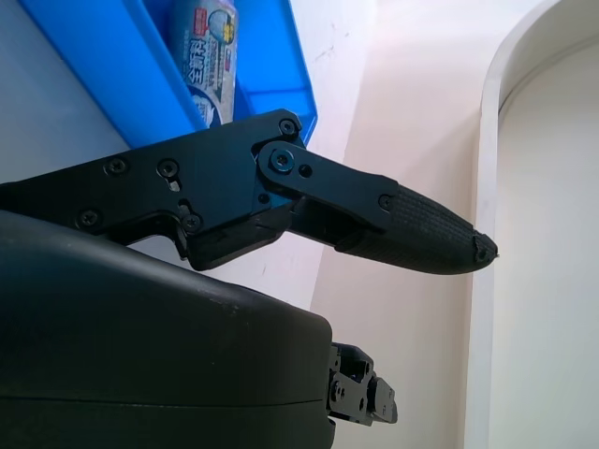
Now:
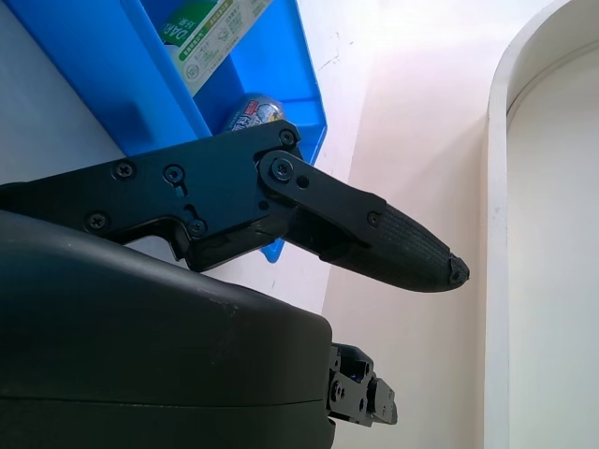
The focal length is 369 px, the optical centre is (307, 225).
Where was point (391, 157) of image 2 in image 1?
[385, 150]
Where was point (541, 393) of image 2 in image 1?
[523, 381]
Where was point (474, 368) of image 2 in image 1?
[460, 356]
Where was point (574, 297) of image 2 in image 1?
[557, 290]
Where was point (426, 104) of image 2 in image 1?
[420, 97]
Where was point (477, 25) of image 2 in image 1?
[473, 20]
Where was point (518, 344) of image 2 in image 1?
[503, 335]
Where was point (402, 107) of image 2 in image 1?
[397, 100]
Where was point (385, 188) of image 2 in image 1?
hidden
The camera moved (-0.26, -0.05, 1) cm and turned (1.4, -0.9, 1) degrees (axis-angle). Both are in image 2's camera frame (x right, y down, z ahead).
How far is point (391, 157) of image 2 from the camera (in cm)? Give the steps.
Match in image 1: (385, 150)
Lens distortion: small
Corrected for the turn = (385, 150) rotated by (-1.4, 0.9, -1) degrees = (389, 158)
Shift in x = 389 - 391 = -2 px, too small to triangulate
Estimated depth ≈ 77.0 cm
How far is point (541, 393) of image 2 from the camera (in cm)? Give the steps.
Match in image 1: (523, 381)
Lens distortion: small
Corrected for the turn = (523, 381) rotated by (-1.4, 0.9, -1) degrees = (536, 389)
Shift in x = 536 - 541 = -5 px, too small to triangulate
Estimated depth ≈ 56.9 cm
